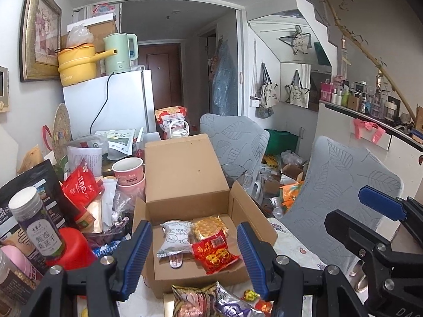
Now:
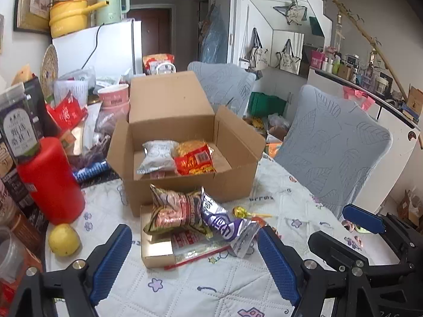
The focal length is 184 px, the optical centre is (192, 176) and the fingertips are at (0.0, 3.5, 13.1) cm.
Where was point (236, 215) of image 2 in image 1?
[247, 299]
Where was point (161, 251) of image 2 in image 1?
out of view
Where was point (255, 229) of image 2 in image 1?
out of view
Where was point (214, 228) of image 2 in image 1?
[226, 316]
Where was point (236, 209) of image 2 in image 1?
[247, 293]
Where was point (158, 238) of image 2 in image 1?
out of view
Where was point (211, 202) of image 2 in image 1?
[225, 294]
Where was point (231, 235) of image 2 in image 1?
out of view
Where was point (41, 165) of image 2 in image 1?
[69, 262]
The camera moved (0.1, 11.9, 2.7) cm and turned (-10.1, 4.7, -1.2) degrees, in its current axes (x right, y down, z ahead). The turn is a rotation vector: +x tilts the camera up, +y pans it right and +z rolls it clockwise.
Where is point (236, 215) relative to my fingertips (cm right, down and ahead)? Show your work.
Match in image 1: (247, 299)
Lens distortion: too large to triangulate
Estimated depth ≈ 31.0 cm
Right of the camera ≈ 7.7 cm
Down from the camera ≈ 6.9 cm
From the fingertips = (right, down, depth) − fingertips = (7.7, 6.9, 31.0) − (0.0, 3.5, 13.1) = (7.7, 3.4, 17.9) cm
Would the fingertips close on that exact spot? no
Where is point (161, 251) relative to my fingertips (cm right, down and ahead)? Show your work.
Match in image 1: out of view, so can't triangulate
Estimated depth ≈ 22.9 cm
Right of the camera ≈ -4.1 cm
Down from the camera ≈ 10.0 cm
From the fingertips = (right, down, depth) − fingertips = (-4.1, 10.0, 22.9) − (0.0, 3.5, 13.1) = (-4.1, 6.5, 9.8) cm
Would the fingertips close on that exact spot? no
